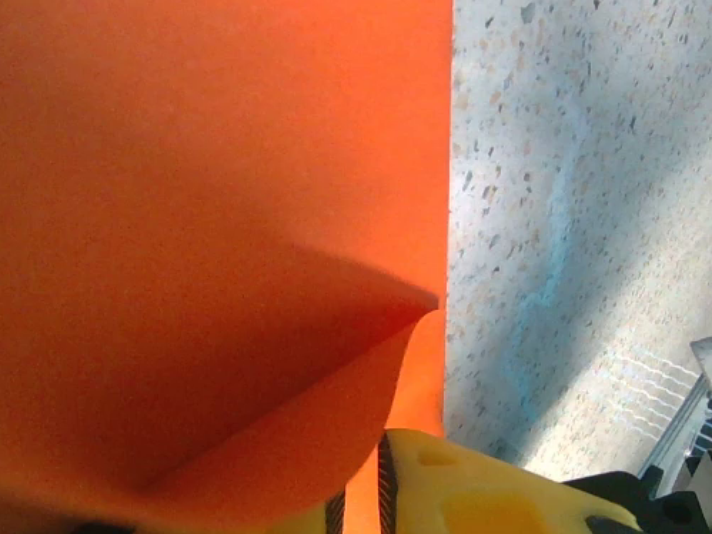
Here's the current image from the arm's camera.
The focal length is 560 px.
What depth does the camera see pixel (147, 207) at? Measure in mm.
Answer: 60 mm
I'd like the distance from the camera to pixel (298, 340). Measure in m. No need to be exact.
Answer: 0.09 m
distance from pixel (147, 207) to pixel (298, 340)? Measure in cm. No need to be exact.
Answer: 3 cm
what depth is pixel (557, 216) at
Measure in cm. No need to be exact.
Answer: 13 cm
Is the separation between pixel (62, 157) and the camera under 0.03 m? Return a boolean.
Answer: false
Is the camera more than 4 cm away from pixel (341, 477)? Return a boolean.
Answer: true
